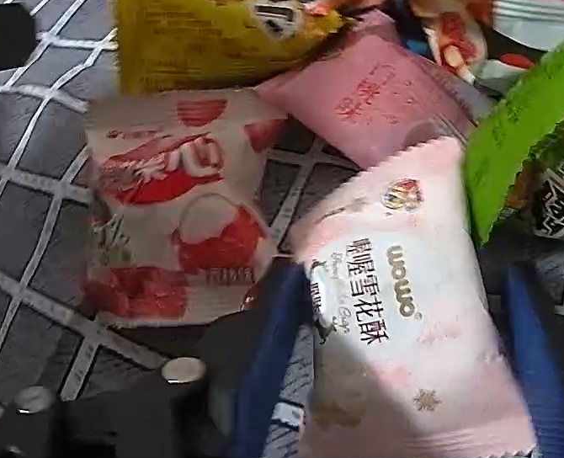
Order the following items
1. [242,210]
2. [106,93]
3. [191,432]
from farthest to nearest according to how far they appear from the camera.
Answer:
[106,93] > [242,210] > [191,432]

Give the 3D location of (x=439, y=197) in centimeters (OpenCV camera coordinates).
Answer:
(3.6, -0.7, 11.6)

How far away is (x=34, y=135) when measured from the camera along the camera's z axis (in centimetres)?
20.0

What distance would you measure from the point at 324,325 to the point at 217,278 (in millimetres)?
34

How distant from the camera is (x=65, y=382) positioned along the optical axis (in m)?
0.144

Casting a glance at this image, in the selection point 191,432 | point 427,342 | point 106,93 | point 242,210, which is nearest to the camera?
point 191,432

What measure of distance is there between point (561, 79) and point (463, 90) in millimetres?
57

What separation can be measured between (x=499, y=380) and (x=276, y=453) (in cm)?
5.7

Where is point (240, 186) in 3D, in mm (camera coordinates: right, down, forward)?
(-12, -11, 144)

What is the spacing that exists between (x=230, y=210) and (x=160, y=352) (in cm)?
4.6

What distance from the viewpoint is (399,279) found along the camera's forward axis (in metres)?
0.109

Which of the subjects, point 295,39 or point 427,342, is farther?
point 295,39

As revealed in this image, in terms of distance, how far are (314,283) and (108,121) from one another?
0.093m

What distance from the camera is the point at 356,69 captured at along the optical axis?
5.65 inches

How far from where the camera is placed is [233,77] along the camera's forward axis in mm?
160

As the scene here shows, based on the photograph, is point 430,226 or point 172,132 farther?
point 172,132

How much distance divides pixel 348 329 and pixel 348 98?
0.220 feet

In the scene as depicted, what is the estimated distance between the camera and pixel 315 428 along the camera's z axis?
0.113 metres

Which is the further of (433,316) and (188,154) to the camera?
(188,154)

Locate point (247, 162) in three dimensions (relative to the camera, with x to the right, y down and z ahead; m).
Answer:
(-0.010, -0.019, 0.148)

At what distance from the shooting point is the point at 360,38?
0.146 metres

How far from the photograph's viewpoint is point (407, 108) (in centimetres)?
13.8

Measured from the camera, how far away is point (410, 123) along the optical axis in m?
0.137
